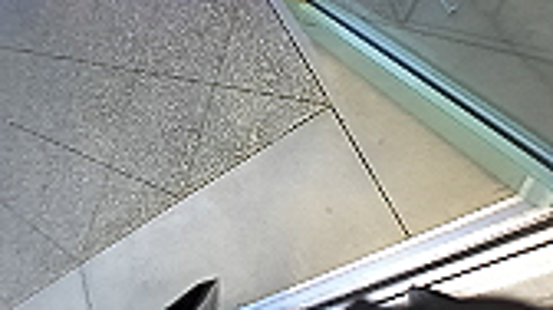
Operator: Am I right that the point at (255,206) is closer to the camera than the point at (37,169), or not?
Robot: yes
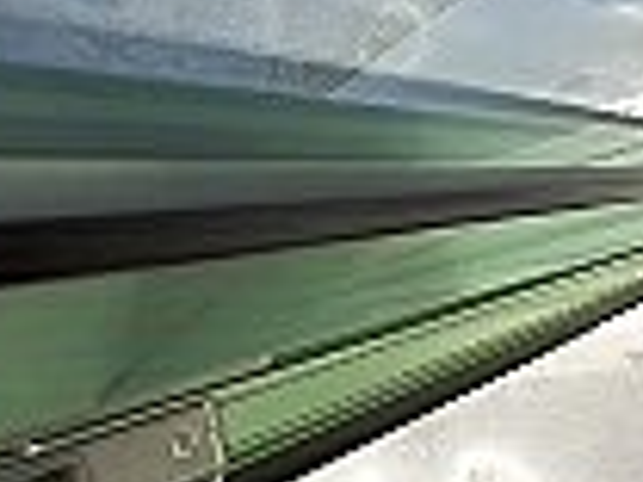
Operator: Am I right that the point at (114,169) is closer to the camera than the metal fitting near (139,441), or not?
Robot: yes
